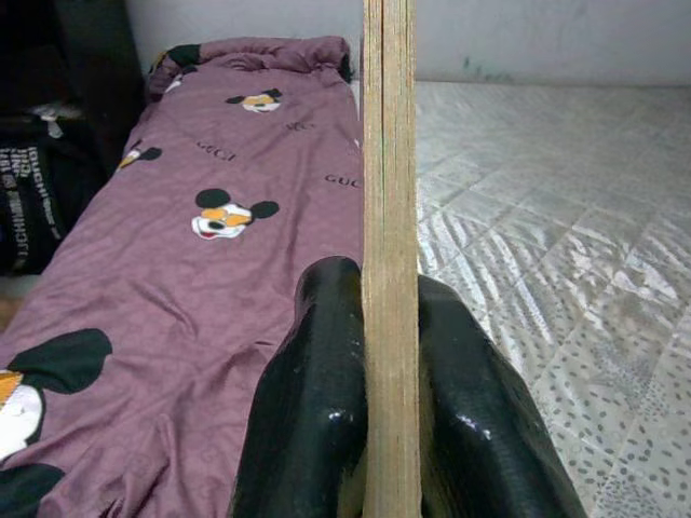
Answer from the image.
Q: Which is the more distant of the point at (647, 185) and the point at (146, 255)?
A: point at (647, 185)
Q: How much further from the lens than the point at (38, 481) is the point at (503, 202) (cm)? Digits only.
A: 42.4
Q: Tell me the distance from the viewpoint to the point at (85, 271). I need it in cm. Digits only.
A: 56.4
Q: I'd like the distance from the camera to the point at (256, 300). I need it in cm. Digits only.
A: 51.8
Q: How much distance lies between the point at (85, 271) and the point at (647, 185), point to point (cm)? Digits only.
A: 98.7
